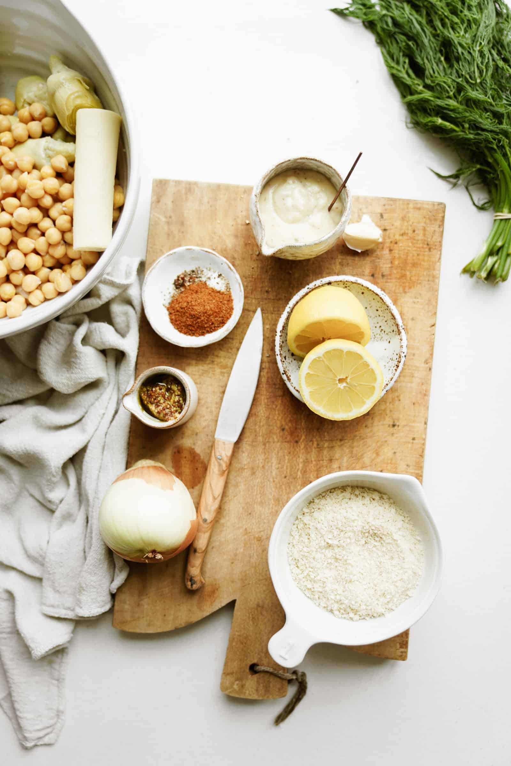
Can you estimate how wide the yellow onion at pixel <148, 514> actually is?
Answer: 7.4 cm.
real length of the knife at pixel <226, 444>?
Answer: 22.6 cm.
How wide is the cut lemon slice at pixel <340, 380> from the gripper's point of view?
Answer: 6.1 cm.
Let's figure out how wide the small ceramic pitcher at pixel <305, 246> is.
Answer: 7.7 cm.
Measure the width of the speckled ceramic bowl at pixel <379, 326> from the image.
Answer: 10.0 cm.
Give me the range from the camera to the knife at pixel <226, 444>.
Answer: 53.5 cm.
